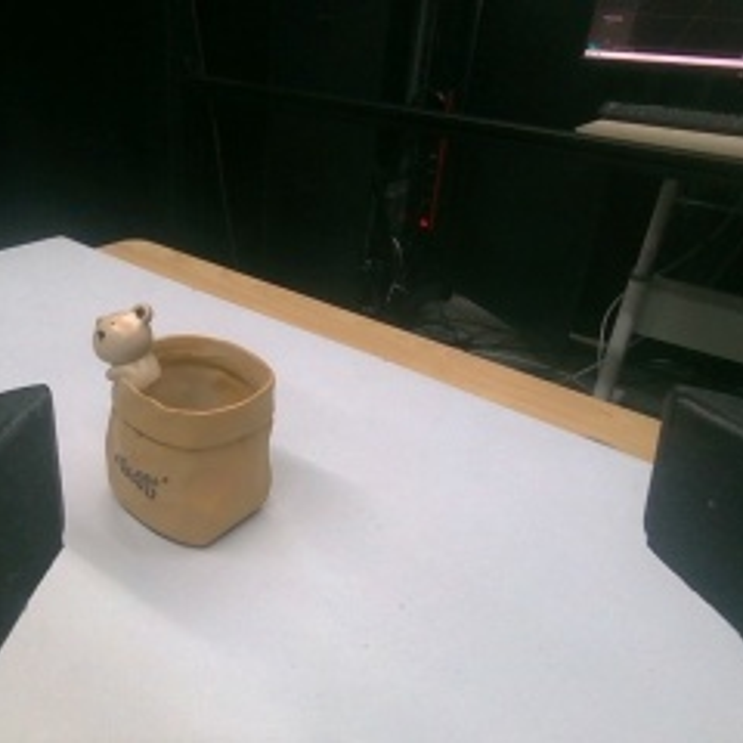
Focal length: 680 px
Query: Compute the depth of the pot in camera coordinates.
Result: 11.4 inches
Query: Not the length, the width: how wide is the pot?
Result: 3.0 inches
